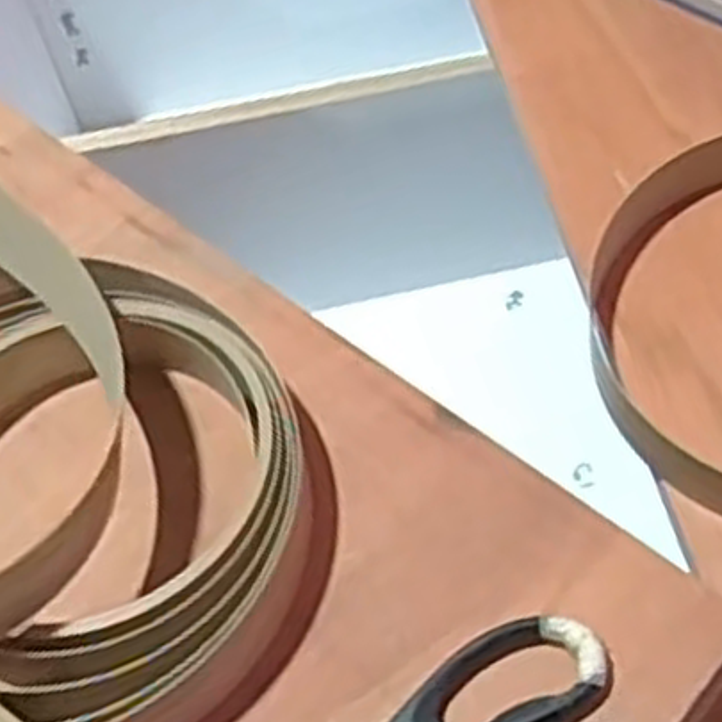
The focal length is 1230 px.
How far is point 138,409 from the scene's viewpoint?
1.951 feet

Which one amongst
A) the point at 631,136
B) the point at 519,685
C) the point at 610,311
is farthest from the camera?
the point at 631,136

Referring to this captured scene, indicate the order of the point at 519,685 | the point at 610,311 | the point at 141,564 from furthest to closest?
1. the point at 610,311
2. the point at 141,564
3. the point at 519,685

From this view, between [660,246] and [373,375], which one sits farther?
[660,246]

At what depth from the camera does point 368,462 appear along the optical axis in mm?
559

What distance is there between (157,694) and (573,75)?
44.3 centimetres

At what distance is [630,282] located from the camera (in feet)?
2.12

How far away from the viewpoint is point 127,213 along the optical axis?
0.67 m

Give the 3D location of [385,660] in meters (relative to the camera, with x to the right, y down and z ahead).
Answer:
(0.011, 0.122, 0.508)

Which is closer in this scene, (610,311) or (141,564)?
(141,564)

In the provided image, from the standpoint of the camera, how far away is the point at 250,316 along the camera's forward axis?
616mm

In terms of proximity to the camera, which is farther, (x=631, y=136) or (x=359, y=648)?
(x=631, y=136)

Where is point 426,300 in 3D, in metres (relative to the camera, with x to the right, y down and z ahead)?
(0.068, -0.062, 1.255)

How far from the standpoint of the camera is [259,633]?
51.7 centimetres

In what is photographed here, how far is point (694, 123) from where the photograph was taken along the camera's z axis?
720 millimetres

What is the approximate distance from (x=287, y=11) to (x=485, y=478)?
0.81 meters

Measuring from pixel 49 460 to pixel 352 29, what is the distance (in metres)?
0.77

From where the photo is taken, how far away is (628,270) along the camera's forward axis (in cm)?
65.2

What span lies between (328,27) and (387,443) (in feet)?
2.56

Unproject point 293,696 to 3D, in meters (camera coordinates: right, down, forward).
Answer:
(-0.027, 0.136, 0.507)

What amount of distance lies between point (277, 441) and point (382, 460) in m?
0.05

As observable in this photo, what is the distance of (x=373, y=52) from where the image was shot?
4.112 feet

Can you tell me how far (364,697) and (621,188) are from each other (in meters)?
0.34
